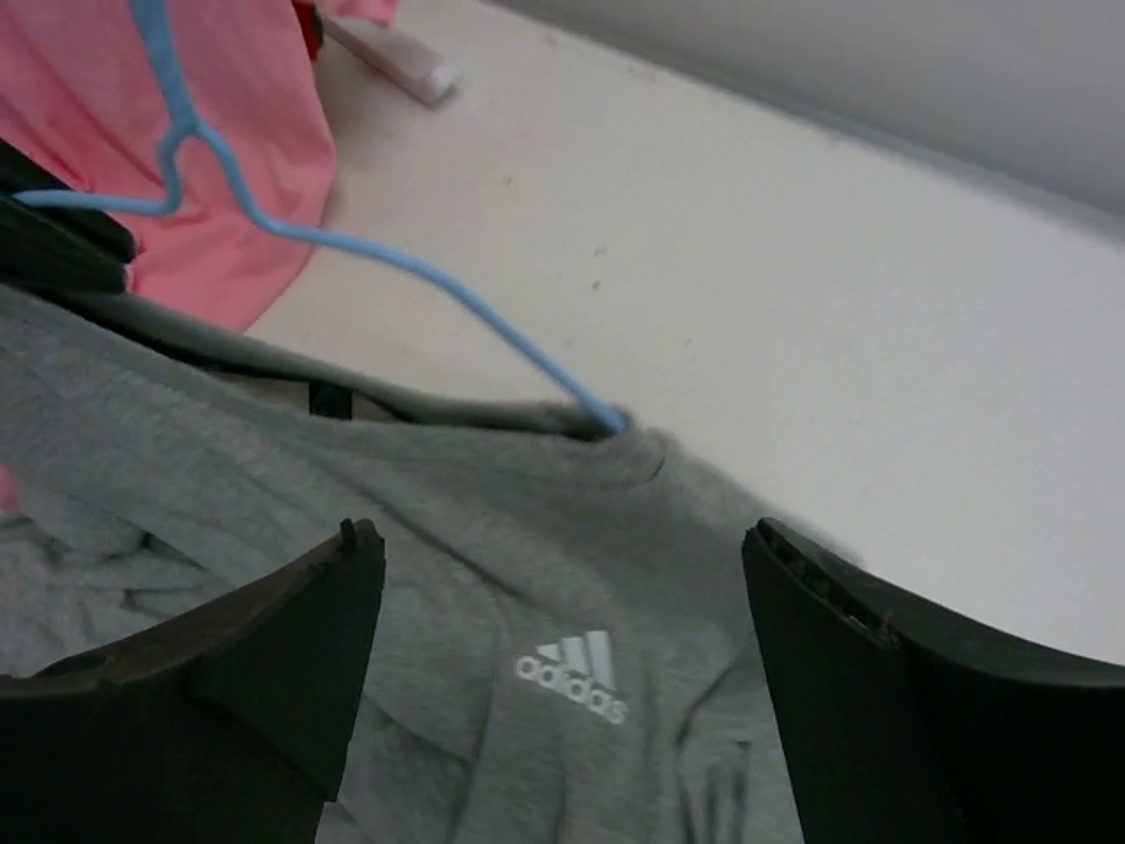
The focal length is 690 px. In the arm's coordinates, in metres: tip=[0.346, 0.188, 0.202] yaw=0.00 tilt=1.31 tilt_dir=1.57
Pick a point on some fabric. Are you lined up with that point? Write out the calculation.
Fabric: pixel (565, 693)
Spot straight below the gripper: (574, 661)
Gap right in the picture ≈ -0.004 m
Gap up in the picture ≈ -0.013 m
Picture right, in the arm's axes = (cos(yaw), sin(yaw)) = (cos(0.00), sin(0.00)) = (1.000, 0.000)
Picture up, in the arm's axes = (-sin(yaw), cos(yaw)) = (0.000, 1.000)
Move = gap right × picture right + gap up × picture up = -0.004 × (1.000, 0.000) + (-0.013) × (0.000, 1.000) = (-0.004, -0.013) m
New position = tip + move = (0.346, 0.188) + (-0.004, -0.013) = (0.342, 0.175) m
Distance to move = √((-0.004)² + (-0.013)²) = 0.014 m
Lined up (within 0.02 m)? 0.014 < 0.02, so yes
